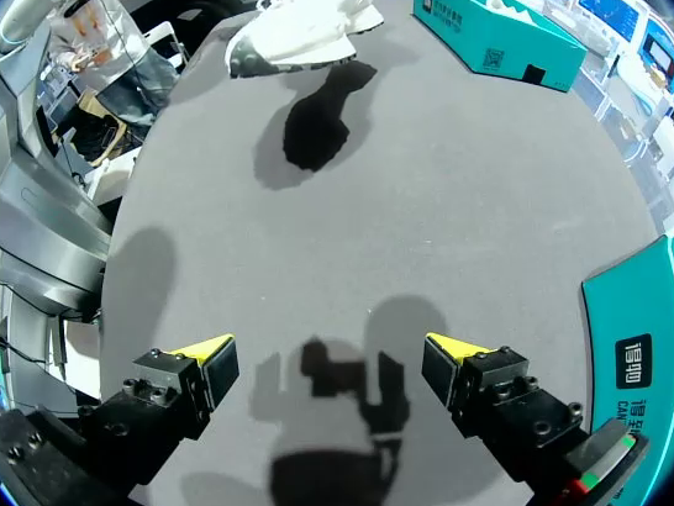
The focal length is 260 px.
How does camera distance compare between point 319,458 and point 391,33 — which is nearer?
point 319,458

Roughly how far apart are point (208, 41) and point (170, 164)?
0.552 m

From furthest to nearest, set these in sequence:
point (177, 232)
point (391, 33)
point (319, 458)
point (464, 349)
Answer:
point (391, 33) > point (177, 232) > point (319, 458) > point (464, 349)

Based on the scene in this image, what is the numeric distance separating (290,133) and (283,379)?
28.6 centimetres

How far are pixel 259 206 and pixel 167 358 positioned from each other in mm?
225

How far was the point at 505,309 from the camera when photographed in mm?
213

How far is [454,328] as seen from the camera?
21.3 centimetres

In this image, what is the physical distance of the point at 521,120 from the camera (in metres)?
0.302

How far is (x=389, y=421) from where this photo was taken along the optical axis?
0.188 meters

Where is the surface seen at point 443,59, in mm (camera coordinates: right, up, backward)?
(208, 367, -369)

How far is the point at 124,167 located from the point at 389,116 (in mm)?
885

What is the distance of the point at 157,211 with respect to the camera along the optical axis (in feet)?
0.941

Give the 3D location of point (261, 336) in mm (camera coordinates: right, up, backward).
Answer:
(-69, -77, -224)

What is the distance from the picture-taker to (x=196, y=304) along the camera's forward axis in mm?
239

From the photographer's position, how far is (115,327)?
0.760ft

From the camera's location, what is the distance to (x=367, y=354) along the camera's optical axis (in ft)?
0.697

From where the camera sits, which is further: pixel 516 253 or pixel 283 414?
pixel 516 253

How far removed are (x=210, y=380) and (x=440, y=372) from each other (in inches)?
3.36

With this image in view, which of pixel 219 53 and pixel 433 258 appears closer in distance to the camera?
pixel 433 258

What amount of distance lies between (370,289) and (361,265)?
0.079ft

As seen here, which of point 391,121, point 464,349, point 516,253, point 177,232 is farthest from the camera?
point 391,121

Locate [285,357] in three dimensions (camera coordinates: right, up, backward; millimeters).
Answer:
(-45, -93, -216)

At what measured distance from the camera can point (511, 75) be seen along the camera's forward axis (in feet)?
1.110
